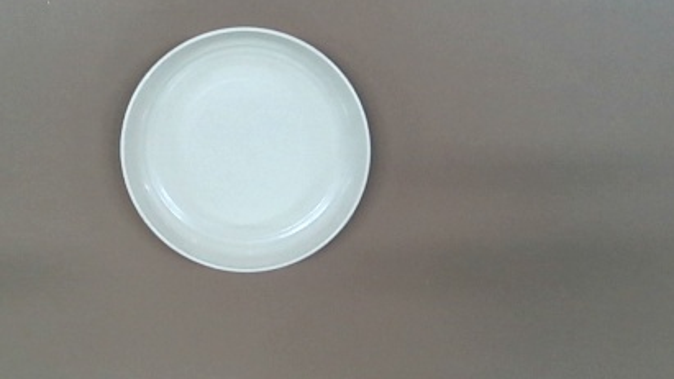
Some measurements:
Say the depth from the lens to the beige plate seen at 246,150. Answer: 20.6 in
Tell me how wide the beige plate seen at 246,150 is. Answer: 7.8 in
